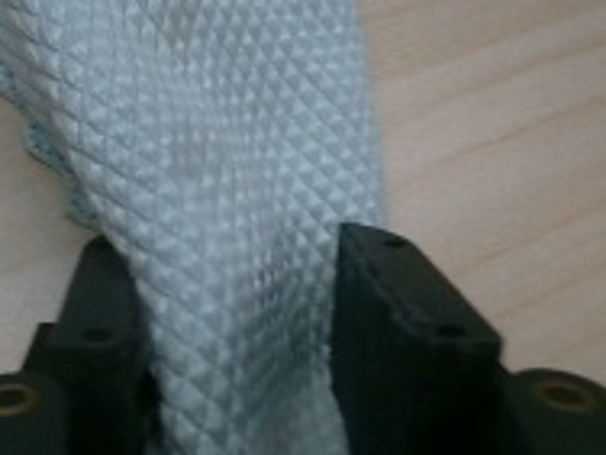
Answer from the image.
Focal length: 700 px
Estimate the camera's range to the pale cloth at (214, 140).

9.4 cm

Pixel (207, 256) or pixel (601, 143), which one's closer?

Pixel (207, 256)

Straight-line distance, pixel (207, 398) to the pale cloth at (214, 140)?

3.4 cm

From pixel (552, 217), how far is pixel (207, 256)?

8.1 cm

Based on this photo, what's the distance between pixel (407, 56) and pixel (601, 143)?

4.2 cm

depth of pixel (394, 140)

13.7 cm

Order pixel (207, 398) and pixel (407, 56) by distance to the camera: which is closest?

Pixel (207, 398)

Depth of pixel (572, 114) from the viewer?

15.0 cm

